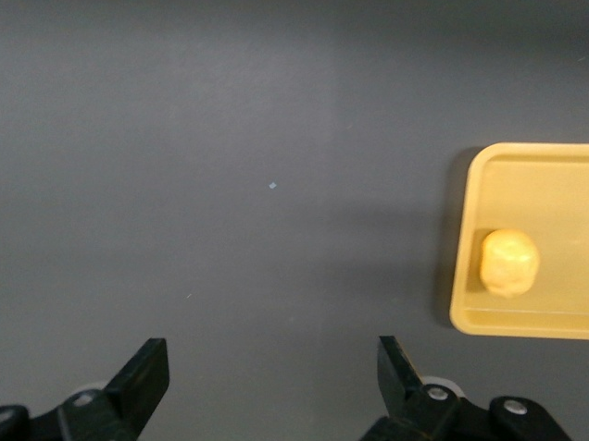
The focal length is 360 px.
1. whether point x=427, y=30 is farther from the viewer than point x=317, y=296
(Y/N)
N
2. What's the depth of point x=482, y=242 in this frame, in inches?
19.1 inches
3. For this image, determine the depth of point x=231, y=349. Answer in inches.
21.9 inches
